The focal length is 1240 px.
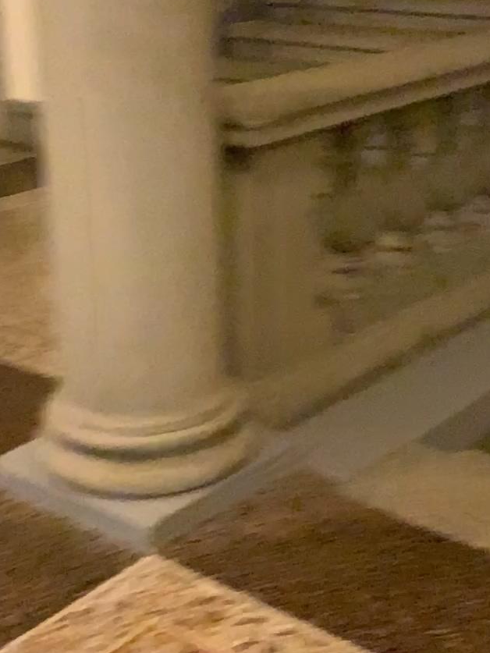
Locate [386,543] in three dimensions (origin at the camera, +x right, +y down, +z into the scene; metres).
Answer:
(0.32, 0.48, 2.78)

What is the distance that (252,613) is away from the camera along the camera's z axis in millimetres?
2554

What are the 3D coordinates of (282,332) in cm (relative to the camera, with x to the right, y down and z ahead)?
(10, 2, 325)

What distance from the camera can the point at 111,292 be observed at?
279 cm

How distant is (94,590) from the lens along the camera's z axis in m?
2.64

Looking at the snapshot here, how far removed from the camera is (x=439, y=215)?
150 inches

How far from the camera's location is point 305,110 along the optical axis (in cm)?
310

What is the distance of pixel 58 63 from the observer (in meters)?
2.65

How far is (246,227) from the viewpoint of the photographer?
306 cm

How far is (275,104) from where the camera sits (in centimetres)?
301

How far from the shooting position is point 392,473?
10.1ft
